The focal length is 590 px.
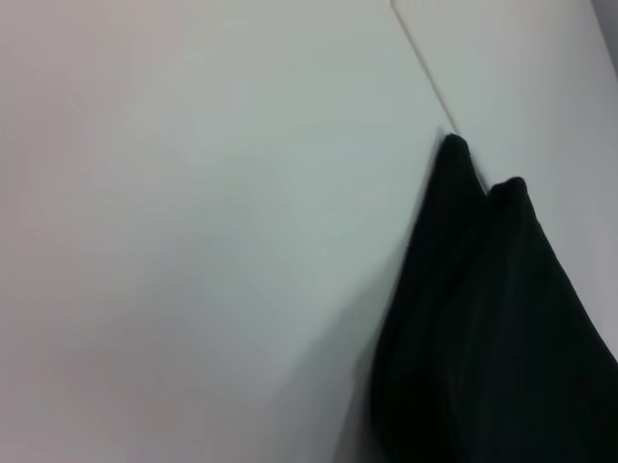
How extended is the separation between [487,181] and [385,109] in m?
0.107

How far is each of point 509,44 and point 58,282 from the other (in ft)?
1.279

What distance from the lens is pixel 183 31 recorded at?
0.174 m

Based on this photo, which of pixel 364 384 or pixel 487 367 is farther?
pixel 487 367

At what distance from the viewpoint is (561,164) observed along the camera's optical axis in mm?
476

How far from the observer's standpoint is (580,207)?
0.498 meters

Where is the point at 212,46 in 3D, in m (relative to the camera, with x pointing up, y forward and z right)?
(0.058, 0.183, -0.028)

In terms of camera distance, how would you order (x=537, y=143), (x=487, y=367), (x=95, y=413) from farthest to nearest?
(x=537, y=143) > (x=487, y=367) > (x=95, y=413)

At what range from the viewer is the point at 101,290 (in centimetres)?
13.7

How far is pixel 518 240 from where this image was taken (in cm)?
29.4

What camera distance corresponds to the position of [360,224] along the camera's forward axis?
0.755 feet

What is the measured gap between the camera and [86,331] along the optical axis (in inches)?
5.21

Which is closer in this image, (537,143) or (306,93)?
(306,93)

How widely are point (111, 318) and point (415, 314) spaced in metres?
0.127

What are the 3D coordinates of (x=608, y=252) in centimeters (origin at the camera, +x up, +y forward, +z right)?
(-1.6, 55.0, 28.4)

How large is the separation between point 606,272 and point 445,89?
1.004ft

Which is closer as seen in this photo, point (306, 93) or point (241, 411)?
point (241, 411)

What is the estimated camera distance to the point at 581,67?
24.29 inches

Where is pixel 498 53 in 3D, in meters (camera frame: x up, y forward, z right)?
(0.123, 0.403, 0.133)

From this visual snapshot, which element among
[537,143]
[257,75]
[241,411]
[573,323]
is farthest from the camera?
[537,143]

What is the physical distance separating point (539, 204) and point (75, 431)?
362 mm

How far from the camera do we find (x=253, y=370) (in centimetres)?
17.0

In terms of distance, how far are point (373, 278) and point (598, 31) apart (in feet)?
2.251
